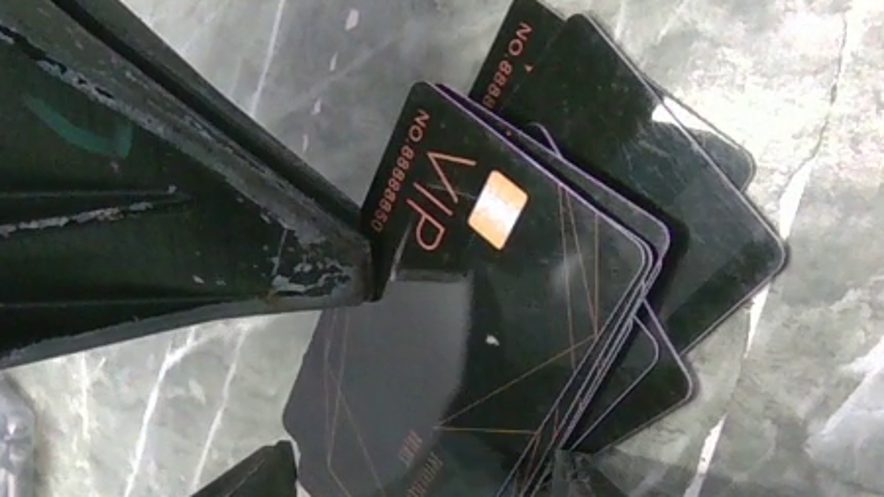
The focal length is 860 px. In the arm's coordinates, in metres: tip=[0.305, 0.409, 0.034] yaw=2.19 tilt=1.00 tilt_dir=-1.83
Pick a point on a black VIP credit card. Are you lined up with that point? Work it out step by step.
Black VIP credit card: at (446, 372)
Spot straight below the gripper: (475, 451)
Error right in the picture ≈ -0.007 m
Error up in the picture ≈ 0.015 m
Picture right, in the arm's axes = (cos(yaw), sin(yaw)) = (cos(2.19), sin(2.19)) = (-0.580, 0.814)
Picture up, in the arm's axes = (-sin(yaw), cos(yaw)) = (-0.814, -0.580)
Move = error right × picture right + error up × picture up = -0.007 × (-0.580, 0.814) + 0.015 × (-0.814, -0.580) = (-0.008, -0.014) m
New position = tip + move = (0.305, 0.409) + (-0.008, -0.014) = (0.297, 0.395) m
Length of the move = √((-0.008)² + (-0.014)²) = 0.016 m
Lined up (within 0.02 m)? 0.016 < 0.02, so yes
